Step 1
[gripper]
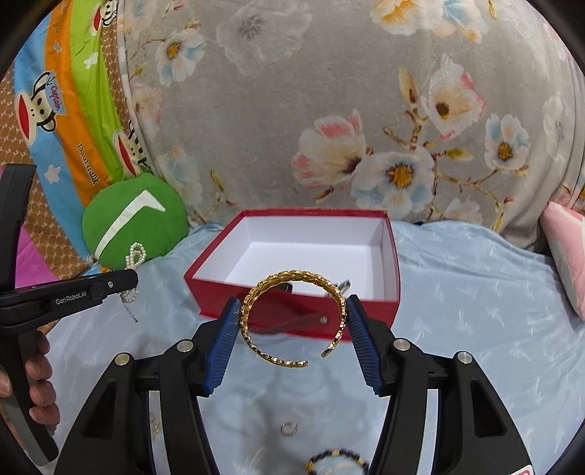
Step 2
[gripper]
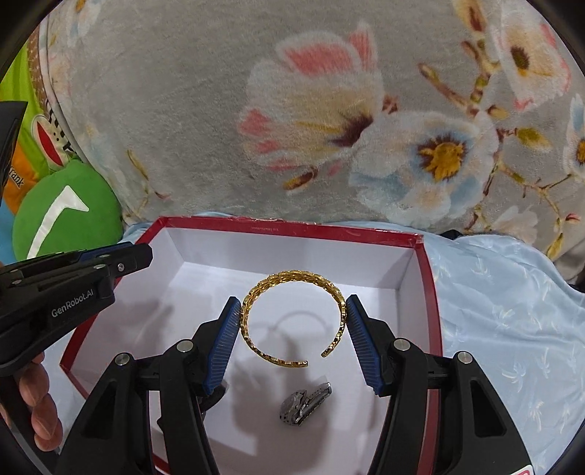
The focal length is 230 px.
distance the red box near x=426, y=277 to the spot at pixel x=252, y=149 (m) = 0.25
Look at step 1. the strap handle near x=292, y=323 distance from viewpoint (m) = 0.29
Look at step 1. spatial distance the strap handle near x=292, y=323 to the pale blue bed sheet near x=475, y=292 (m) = 0.37
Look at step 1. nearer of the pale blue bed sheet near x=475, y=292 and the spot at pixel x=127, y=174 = pale blue bed sheet near x=475, y=292
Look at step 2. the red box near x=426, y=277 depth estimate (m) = 0.17
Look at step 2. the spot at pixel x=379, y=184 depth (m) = 0.29
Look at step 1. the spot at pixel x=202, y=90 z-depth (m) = 0.42
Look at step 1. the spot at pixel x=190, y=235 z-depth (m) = 0.67
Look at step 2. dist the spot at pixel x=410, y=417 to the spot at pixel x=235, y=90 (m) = 0.30
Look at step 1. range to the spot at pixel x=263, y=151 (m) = 0.51
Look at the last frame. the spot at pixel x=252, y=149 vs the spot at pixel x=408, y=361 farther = spot at pixel x=252, y=149
